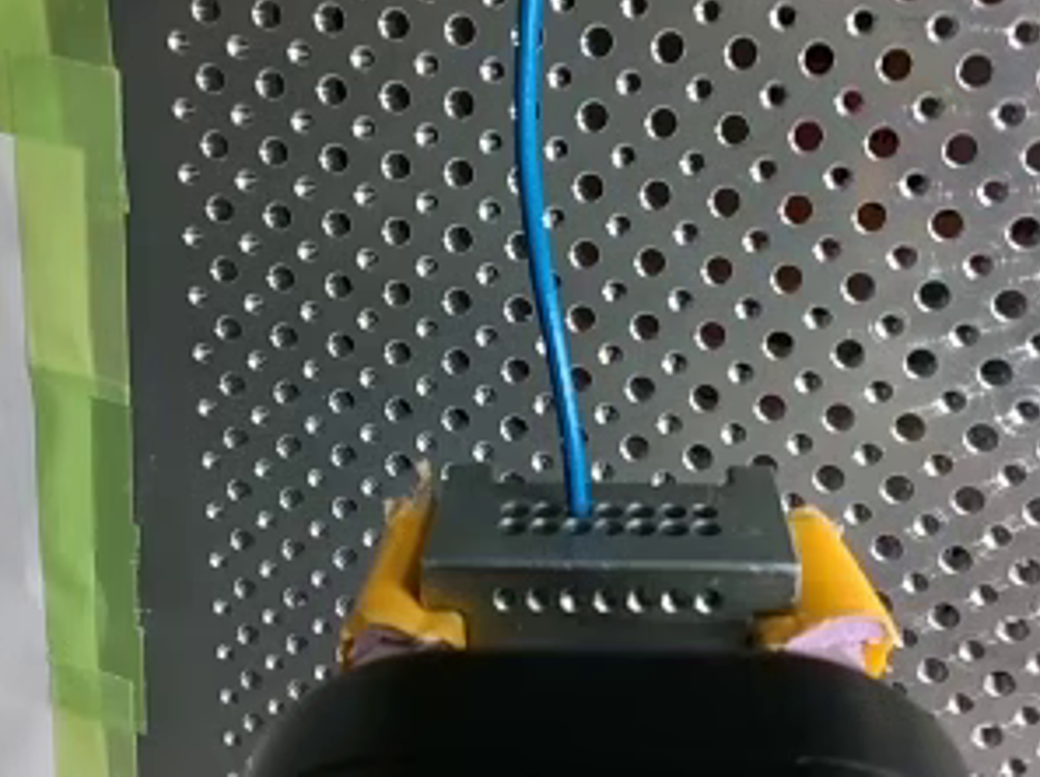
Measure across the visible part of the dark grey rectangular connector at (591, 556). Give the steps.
Real size ≈ 3.9 cm
Endpoints: (425, 556), (793, 556)
Size in the image = 793 − 425 = 368 px
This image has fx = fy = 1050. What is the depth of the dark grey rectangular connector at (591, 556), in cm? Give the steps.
Depth = focal length × real size ÷ size in the image = 1050 × 3.9 ÷ 368 = 11.1 cm
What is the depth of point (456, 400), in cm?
34.1
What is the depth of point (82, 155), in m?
0.342
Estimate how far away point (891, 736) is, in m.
0.086
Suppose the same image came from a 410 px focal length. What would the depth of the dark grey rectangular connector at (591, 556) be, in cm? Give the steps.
Depth = focal length × real size ÷ size in the image = 410 × 3.9 ÷ 368 = 4.3 cm
